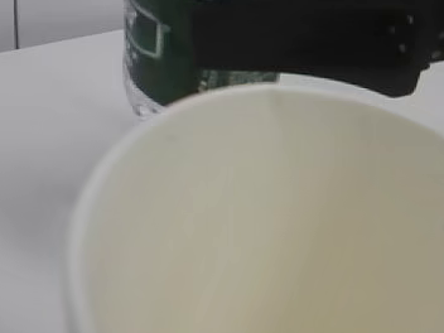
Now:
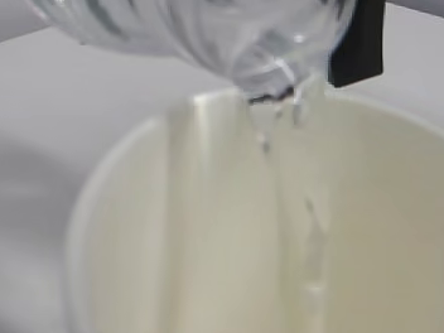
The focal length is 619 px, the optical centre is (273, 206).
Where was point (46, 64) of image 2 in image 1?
[112, 62]
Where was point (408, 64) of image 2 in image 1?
[443, 99]
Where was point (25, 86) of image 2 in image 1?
[94, 78]
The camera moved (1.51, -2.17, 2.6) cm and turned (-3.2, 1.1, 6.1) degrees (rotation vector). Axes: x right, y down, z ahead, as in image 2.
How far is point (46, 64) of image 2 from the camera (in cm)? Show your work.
Same point in image 1: (112, 62)
Lens distortion: small
Corrected for the turn = (112, 62) rotated by (3.2, -1.1, -6.1) degrees = (80, 43)
Shift in x = 80 - 46 = 34 px
Pixels from centre = 80 - 273 = -193 px
Depth = (focal length × move right - pixels from centre × move ahead) / shift = (619 × 1.51 - (-193) × 2.6) / 34 = (934.69 - (-501.8)) / 34 = 1436.49 / 34 = 42.2 cm
